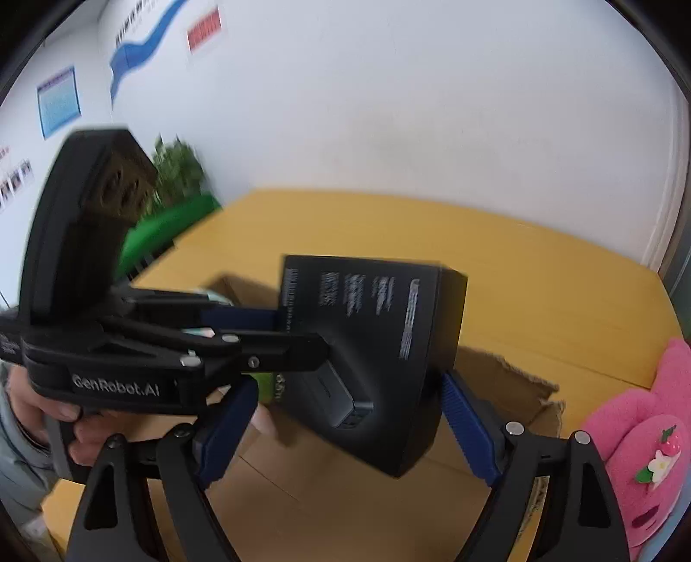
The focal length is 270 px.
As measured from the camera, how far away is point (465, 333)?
31.8cm

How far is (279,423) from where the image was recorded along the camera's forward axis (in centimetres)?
25.8

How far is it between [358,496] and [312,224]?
1.770 feet

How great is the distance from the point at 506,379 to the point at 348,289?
0.170 m

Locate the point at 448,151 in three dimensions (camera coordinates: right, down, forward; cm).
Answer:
(22.9, -32.9, 49.6)

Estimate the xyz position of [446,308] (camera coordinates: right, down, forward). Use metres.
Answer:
(0.042, 0.004, 0.106)

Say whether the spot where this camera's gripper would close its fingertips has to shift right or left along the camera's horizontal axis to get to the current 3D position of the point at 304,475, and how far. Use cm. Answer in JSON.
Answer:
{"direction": "left", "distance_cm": 4.1}

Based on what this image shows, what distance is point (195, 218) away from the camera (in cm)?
105.1

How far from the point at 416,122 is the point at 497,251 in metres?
0.334

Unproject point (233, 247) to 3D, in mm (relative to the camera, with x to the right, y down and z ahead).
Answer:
(-262, -120, 576)

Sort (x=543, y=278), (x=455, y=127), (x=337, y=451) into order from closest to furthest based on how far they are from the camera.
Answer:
(x=337, y=451), (x=543, y=278), (x=455, y=127)

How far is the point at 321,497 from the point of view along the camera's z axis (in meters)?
0.195

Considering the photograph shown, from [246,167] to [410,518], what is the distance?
104.0cm

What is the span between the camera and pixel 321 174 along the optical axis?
2.363 ft

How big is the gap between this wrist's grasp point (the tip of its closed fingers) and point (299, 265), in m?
0.062

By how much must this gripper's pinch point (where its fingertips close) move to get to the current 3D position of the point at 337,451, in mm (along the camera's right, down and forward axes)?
(-10, 110, 100)

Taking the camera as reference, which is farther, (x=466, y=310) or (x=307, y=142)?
(x=307, y=142)

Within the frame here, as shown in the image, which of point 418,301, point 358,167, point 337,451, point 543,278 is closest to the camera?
point 418,301

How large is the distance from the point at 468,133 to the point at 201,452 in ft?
2.069

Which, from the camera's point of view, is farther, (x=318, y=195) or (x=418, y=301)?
(x=318, y=195)

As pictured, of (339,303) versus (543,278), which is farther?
(543,278)

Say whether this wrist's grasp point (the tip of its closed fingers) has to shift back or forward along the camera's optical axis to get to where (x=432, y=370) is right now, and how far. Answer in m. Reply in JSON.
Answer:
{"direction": "back", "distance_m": 0.026}

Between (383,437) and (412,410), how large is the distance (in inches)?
0.81

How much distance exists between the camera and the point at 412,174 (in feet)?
1.911

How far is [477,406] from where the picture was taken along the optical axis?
0.083 metres

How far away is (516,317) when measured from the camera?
0.320 metres

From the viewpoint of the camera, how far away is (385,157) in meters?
0.588
